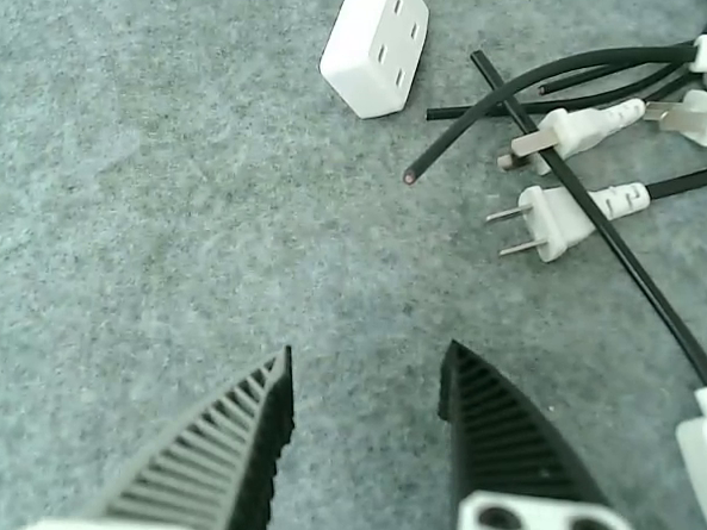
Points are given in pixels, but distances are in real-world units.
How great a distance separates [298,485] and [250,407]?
0.059 m

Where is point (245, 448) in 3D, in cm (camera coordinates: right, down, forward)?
(-1.8, 3.0, 8.9)

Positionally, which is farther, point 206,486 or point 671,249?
point 671,249

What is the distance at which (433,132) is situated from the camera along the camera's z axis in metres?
0.168

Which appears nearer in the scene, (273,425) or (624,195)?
(273,425)

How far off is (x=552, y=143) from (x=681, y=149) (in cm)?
4.3

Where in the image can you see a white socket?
(376, 44)

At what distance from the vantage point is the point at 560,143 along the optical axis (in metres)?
0.146

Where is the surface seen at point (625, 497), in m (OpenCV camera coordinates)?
(0.071, 0.061, 0.144)

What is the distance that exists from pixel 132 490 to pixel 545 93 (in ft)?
0.494

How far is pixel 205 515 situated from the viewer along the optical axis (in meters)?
0.075

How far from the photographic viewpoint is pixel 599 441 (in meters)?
0.147

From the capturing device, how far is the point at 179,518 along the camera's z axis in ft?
0.245

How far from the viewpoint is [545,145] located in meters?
0.145

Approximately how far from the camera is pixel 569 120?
0.471ft

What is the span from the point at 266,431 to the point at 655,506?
110mm

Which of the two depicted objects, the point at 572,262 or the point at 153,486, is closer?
the point at 153,486

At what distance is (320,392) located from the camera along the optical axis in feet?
0.502
